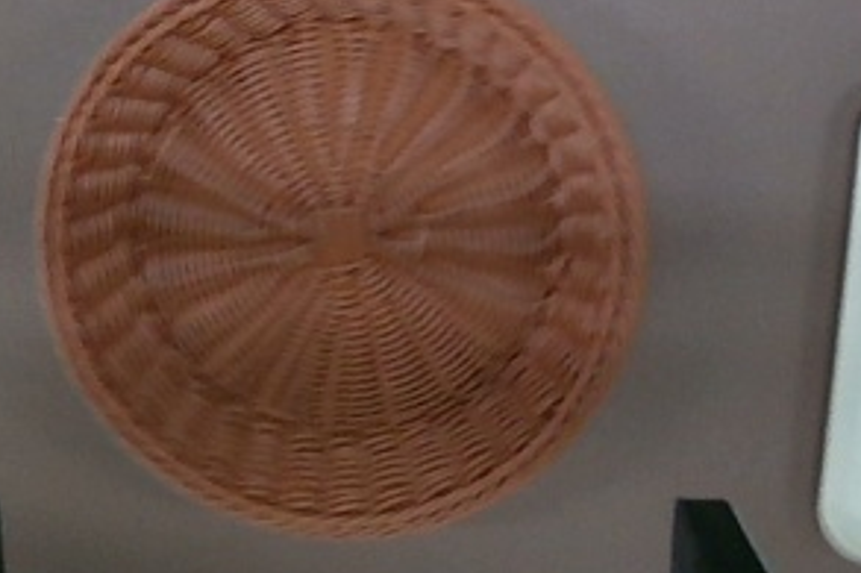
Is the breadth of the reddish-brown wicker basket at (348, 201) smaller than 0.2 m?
nope
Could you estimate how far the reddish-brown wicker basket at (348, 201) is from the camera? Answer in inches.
23.2 in
